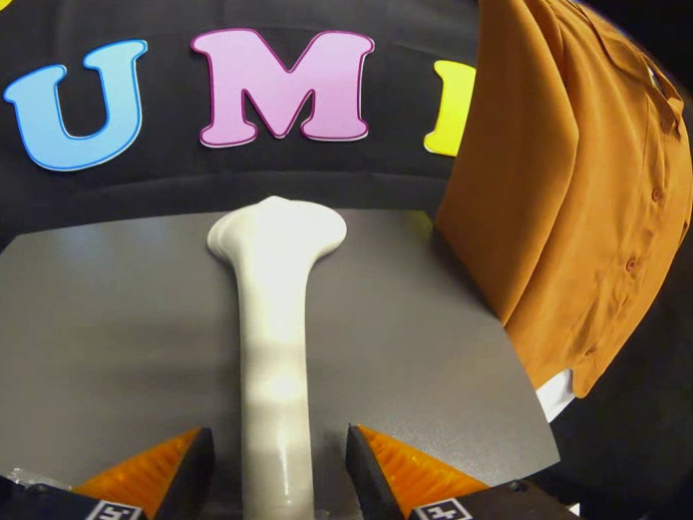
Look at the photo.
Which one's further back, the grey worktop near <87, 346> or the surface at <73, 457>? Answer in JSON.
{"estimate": "grey worktop near <87, 346>"}

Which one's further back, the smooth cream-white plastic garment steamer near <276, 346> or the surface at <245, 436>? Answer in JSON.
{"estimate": "smooth cream-white plastic garment steamer near <276, 346>"}

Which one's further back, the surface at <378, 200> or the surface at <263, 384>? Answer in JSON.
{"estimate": "surface at <378, 200>"}

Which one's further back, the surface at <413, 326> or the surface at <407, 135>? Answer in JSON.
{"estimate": "surface at <407, 135>"}

